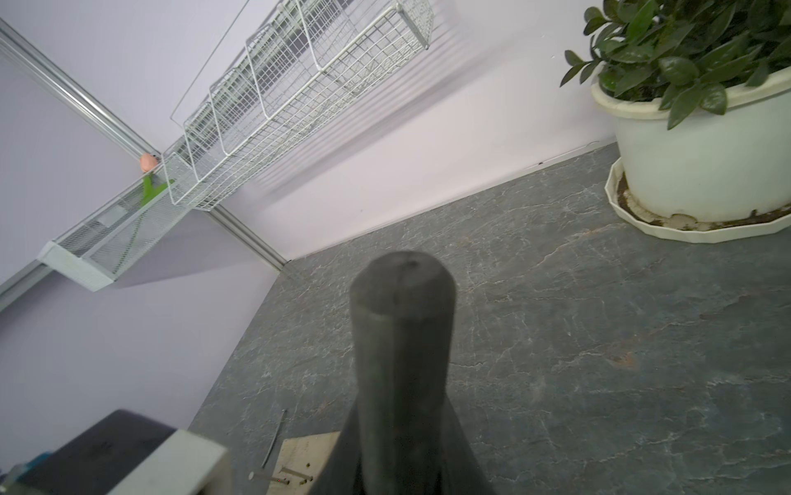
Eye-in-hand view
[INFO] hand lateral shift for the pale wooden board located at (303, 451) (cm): left: 11.6
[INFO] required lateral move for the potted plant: right
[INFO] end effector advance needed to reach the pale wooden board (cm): 13.1
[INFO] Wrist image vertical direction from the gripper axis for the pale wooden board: down
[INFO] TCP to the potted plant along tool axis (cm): 16.1
